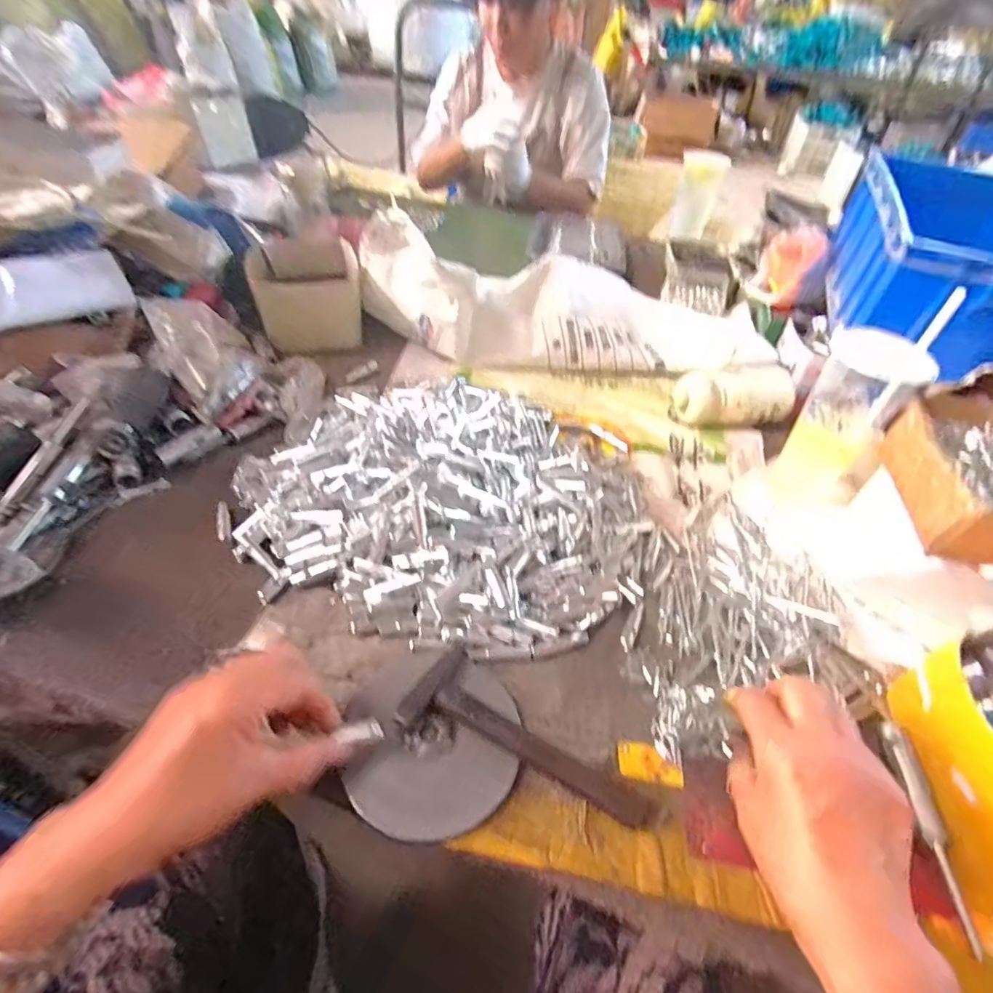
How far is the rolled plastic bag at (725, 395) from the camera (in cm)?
67.3
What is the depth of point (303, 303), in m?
0.75
